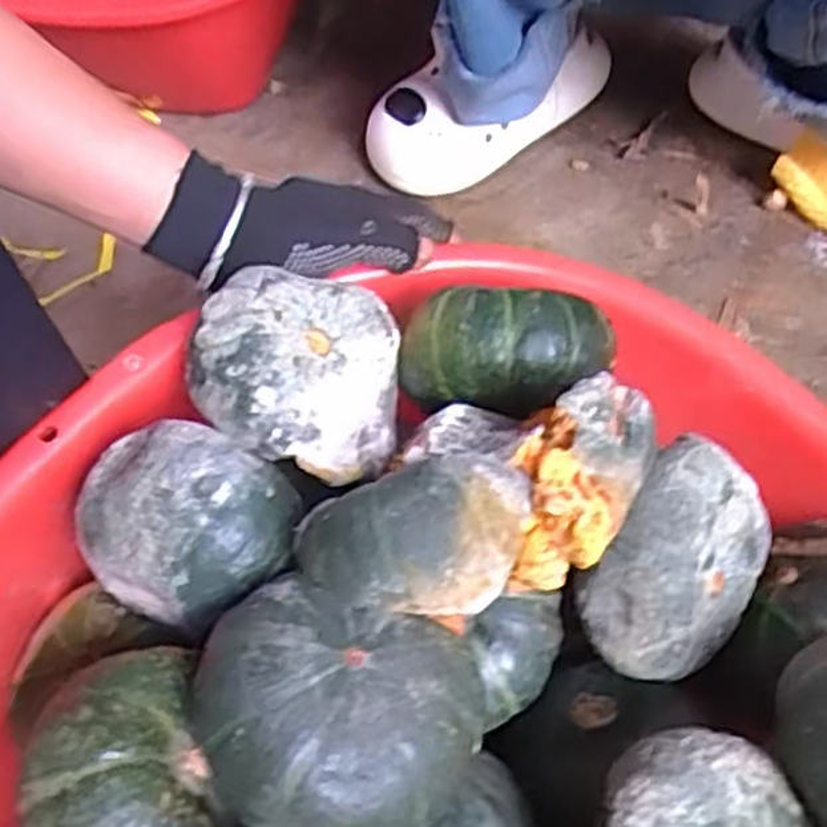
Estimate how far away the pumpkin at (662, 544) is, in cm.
38.7
